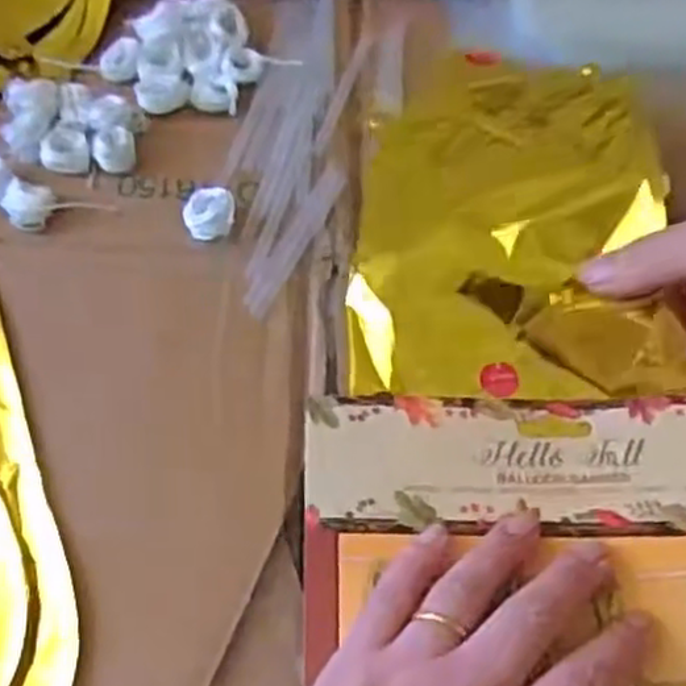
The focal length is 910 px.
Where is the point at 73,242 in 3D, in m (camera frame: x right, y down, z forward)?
(-0.117, -0.043, 0.390)

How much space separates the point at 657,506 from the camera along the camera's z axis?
0.34m

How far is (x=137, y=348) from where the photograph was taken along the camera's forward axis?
1.195 ft

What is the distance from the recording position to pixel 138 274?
38.3cm

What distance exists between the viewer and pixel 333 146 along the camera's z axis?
42.6 centimetres

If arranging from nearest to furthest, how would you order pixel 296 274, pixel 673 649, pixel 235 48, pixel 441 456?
1. pixel 673 649
2. pixel 441 456
3. pixel 296 274
4. pixel 235 48

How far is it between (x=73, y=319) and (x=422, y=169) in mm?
166

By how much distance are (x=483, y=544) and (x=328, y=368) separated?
0.317 feet

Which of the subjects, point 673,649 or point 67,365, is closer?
point 673,649

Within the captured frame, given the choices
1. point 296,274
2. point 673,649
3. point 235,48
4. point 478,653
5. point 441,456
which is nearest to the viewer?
point 478,653

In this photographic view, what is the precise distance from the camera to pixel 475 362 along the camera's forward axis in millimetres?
367

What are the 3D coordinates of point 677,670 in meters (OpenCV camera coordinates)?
(0.115, 0.113, 0.313)

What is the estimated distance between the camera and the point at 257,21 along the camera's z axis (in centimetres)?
46.1

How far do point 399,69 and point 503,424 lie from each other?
0.641 ft

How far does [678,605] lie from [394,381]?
0.13 meters

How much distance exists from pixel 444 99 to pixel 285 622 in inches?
10.06

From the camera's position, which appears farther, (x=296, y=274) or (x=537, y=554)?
(x=296, y=274)

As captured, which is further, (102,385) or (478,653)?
(102,385)

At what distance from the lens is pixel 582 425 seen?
359mm

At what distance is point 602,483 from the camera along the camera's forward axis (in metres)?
0.35

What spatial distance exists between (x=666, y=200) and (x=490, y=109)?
9.7 cm

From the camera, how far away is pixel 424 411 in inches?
14.07

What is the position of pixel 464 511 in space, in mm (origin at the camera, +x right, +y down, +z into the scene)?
(45, 63, 340)
